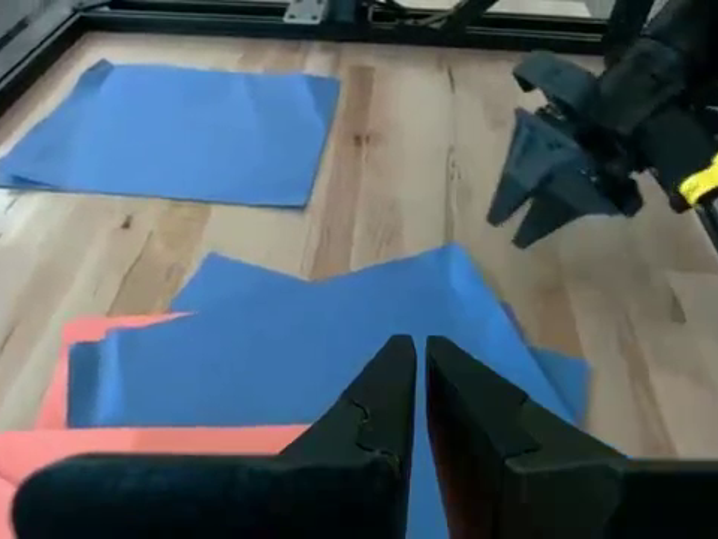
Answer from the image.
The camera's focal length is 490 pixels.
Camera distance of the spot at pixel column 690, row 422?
31.8cm

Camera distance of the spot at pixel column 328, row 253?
41.6cm

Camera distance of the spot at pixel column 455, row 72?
62.9cm

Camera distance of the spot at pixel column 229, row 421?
31.7cm

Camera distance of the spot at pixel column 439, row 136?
53.1cm

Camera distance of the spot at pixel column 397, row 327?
36.6cm

